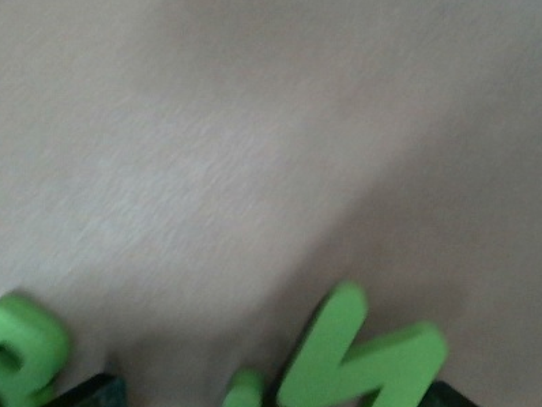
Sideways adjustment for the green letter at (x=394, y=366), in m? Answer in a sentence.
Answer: The lateral move that lines the hand up with the green letter at (x=394, y=366) is 0.029 meters to the right.
